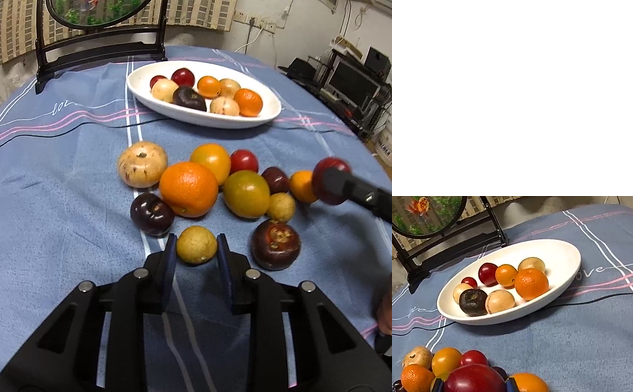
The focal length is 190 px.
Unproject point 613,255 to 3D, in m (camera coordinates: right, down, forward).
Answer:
(0.173, -0.073, 0.293)

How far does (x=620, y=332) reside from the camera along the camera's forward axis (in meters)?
0.171

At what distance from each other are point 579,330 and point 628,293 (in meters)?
0.088

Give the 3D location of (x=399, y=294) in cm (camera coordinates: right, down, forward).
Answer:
(-40.7, -1.5, 61.4)

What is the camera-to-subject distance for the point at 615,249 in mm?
305

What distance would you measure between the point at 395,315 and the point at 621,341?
0.519m

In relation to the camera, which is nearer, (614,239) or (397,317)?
(614,239)

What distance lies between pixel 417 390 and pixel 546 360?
0.451ft

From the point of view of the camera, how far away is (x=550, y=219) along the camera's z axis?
61.0cm

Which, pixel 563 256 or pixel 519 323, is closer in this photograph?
pixel 519 323

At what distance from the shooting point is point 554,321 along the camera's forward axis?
21.8 cm

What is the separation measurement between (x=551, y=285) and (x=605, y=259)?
0.350ft

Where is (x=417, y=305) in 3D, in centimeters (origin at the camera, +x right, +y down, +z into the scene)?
(-24.3, 2.3, 45.1)

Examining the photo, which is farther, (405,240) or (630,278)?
(405,240)

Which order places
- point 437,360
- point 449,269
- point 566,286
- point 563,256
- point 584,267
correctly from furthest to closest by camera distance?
point 449,269 > point 563,256 > point 584,267 > point 566,286 > point 437,360

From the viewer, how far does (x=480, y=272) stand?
0.342 meters

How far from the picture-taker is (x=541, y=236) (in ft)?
1.613

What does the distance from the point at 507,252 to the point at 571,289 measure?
0.666ft

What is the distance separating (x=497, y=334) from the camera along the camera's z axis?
24.1 centimetres

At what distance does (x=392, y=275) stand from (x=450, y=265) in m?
1.143

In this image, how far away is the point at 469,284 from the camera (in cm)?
34.0

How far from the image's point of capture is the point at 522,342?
0.690 feet

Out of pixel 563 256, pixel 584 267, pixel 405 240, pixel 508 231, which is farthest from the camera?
pixel 405 240
